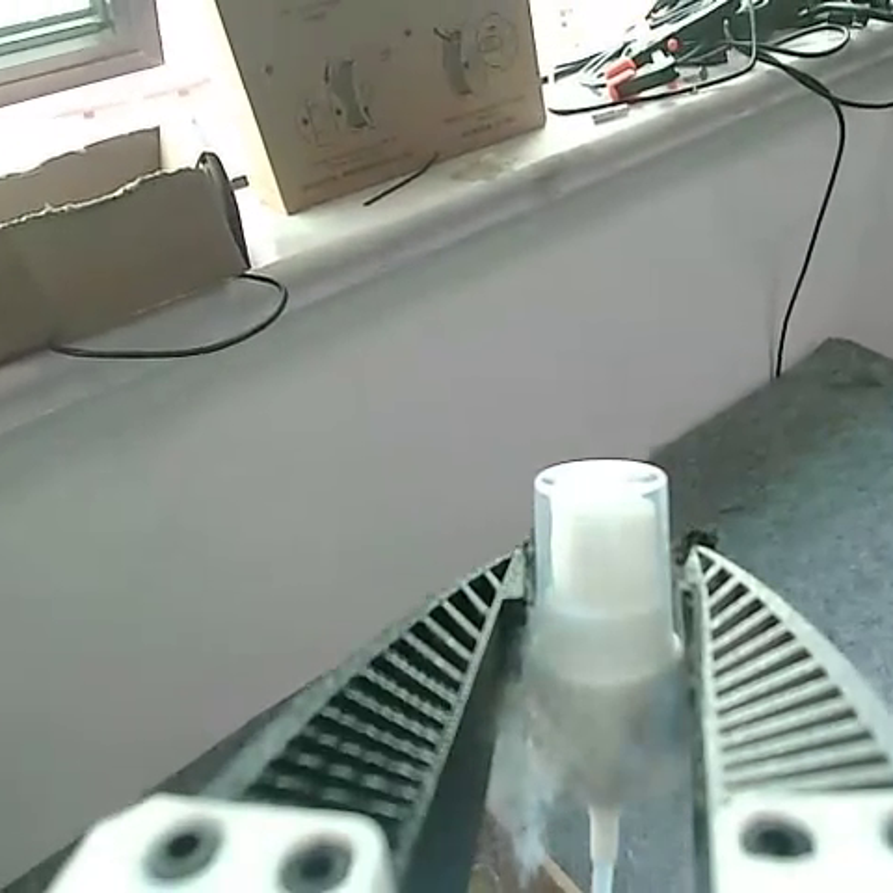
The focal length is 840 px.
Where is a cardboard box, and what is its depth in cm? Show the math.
Position in the image: (350, 92)
Opposite edges: (234, 108), (536, 64)
Size in the image = sqrt((536 - 234)^2 + (108 - 64)^2) = 305 px
Real size ≈ 18.8 cm
Depth = focal length * real size / size in the image = 840 * 18.8 / 305 = 51.8 cm
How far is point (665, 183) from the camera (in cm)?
59.3
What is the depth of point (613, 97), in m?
0.573
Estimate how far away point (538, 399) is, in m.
0.587
